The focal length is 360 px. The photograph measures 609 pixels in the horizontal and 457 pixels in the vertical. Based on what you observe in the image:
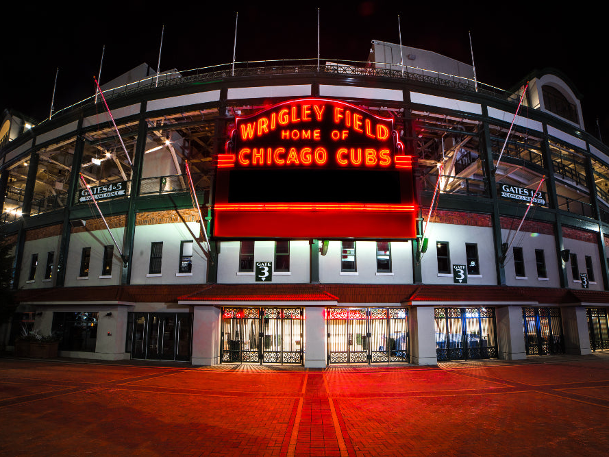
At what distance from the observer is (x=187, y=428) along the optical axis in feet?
28.2

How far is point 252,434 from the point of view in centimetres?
826

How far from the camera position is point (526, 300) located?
66.2 feet

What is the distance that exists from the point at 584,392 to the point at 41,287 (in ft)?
102

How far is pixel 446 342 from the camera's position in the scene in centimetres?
2019

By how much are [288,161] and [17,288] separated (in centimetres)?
2331

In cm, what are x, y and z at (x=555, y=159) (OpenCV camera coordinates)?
(2069, -571, 2891)

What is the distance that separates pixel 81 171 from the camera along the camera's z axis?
96.9 feet

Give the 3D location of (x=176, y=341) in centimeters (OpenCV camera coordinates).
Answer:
(-727, 643, 2076)

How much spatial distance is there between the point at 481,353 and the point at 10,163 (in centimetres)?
3941

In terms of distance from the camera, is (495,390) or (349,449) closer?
(349,449)

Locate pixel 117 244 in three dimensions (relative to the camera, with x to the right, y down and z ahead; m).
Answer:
(-11.79, 0.99, 23.20)

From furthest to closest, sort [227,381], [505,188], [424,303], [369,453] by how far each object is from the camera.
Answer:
[505,188] > [424,303] > [227,381] > [369,453]

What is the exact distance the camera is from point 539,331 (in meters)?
22.2

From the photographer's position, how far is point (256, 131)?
19172 mm

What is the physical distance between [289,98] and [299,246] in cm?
924

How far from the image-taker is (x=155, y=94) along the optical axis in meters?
24.6

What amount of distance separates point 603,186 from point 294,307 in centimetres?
3567

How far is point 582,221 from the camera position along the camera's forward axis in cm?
2575

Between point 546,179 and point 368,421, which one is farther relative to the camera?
point 546,179

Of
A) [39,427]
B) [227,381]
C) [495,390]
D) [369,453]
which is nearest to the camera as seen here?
[369,453]

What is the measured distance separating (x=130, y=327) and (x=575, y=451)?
21605mm

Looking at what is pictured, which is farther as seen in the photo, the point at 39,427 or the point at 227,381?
the point at 227,381
